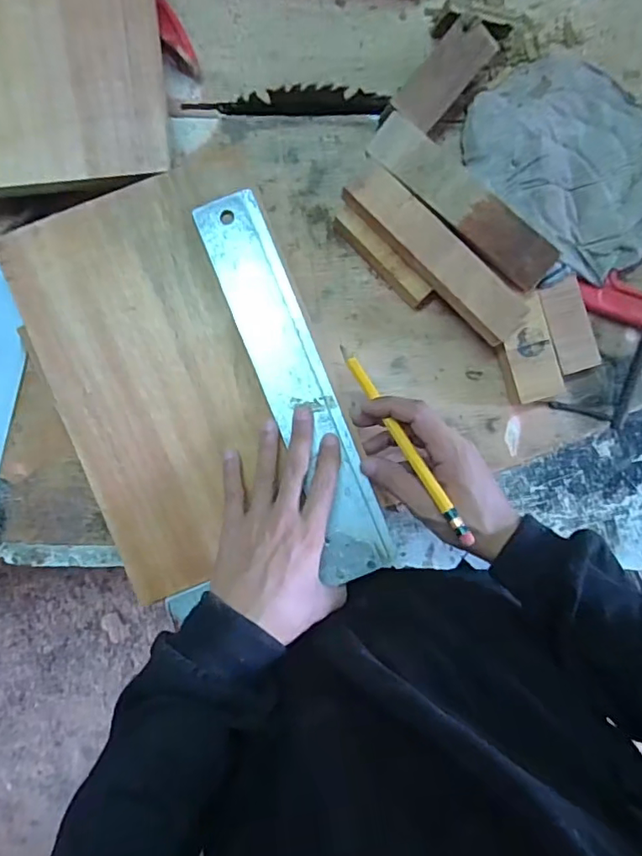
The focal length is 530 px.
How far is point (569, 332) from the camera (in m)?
0.441
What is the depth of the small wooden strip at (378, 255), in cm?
44.9
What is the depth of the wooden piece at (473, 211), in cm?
41.9
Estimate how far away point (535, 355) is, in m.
0.438
